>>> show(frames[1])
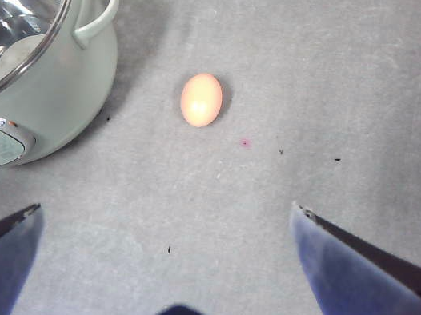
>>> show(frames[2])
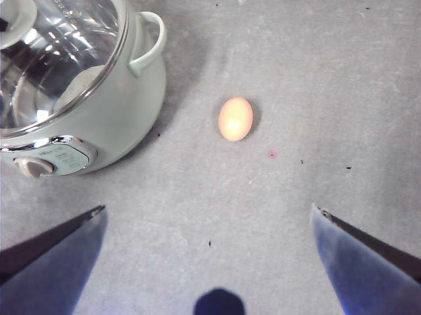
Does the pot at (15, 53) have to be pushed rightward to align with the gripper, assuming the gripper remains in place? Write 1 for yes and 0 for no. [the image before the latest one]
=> 1
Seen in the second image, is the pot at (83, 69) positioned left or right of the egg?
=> Left
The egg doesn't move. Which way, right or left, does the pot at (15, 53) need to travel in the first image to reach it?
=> Right
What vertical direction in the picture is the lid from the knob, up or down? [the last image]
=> Up
